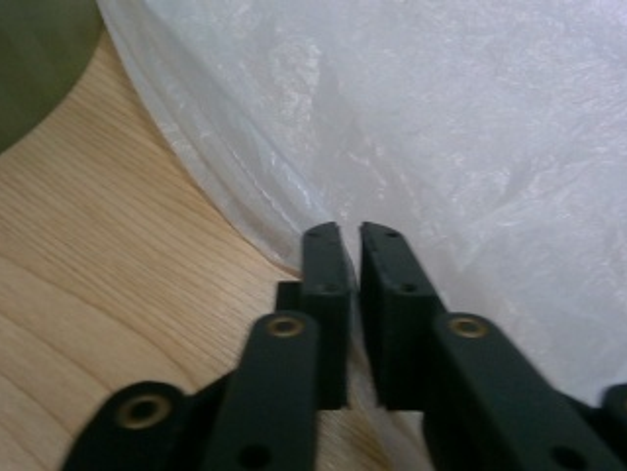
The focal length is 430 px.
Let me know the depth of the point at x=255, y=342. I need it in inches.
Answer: roughly 2.6 in
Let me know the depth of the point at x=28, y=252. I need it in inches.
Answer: roughly 4.6 in
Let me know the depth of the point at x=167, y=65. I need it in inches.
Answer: roughly 5.2 in
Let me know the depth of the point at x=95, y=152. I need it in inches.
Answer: roughly 5.3 in
